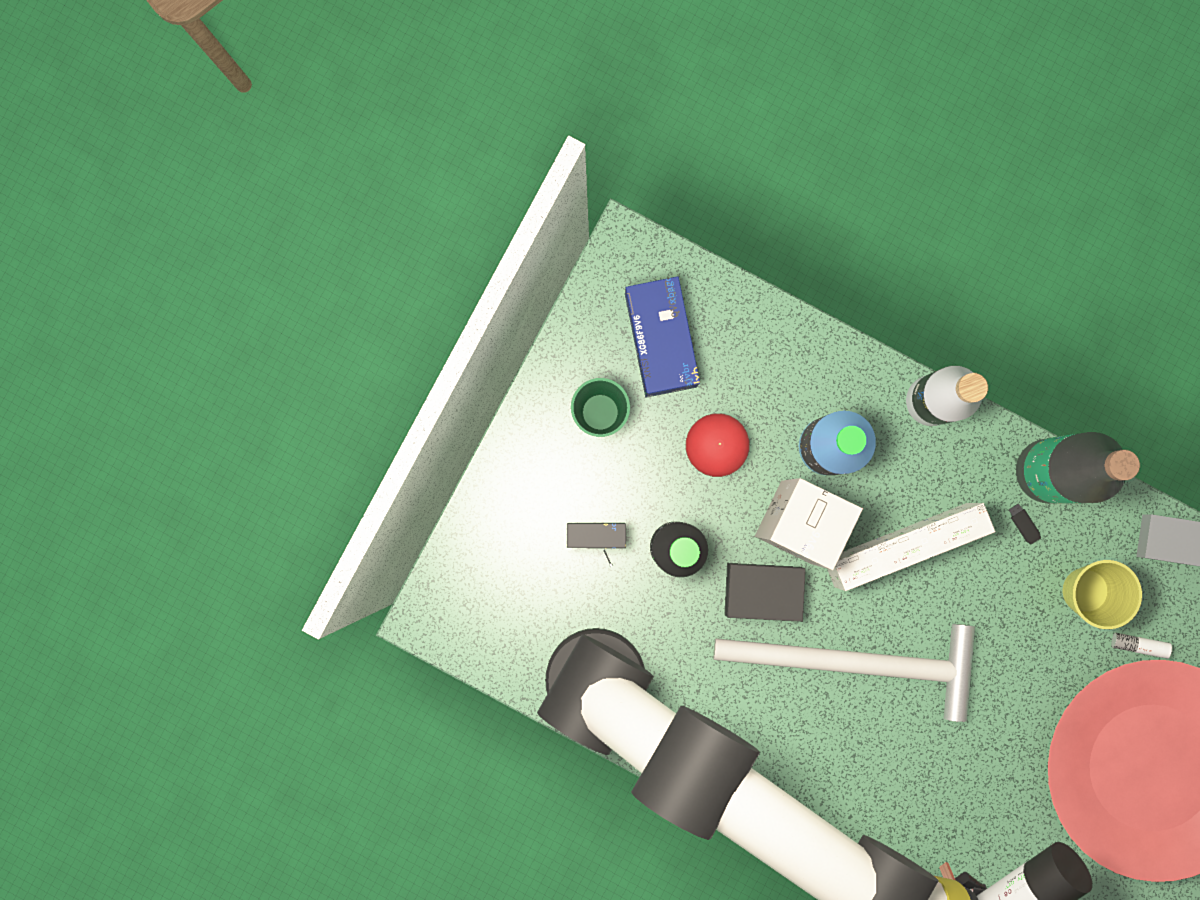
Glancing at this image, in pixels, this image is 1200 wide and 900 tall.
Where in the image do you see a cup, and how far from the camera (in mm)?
(600,407), 2063 mm

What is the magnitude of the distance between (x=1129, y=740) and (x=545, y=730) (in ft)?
3.867

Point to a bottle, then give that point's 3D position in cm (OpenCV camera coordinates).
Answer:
(1075, 468), at (49.8, 1.9, 185.1)

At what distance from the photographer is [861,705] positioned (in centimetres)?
205.7

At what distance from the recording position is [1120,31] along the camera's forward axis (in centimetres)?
302.1

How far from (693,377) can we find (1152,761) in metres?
0.698

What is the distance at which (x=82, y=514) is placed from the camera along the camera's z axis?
2996 millimetres

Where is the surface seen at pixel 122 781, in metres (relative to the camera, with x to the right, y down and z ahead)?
(-0.806, 0.560, 2.982)

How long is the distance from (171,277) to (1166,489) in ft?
5.671

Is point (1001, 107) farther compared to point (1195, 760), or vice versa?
point (1001, 107)

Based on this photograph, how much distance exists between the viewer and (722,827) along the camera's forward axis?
5.575 ft

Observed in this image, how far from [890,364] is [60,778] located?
5.517ft

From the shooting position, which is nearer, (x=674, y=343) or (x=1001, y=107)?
(x=674, y=343)

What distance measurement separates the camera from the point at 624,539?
1973 mm

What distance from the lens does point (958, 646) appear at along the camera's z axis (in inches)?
80.07

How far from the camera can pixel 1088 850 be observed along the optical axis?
202.8 cm

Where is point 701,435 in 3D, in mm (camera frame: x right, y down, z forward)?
(115, -16, 2004)

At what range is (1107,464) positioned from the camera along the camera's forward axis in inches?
69.73
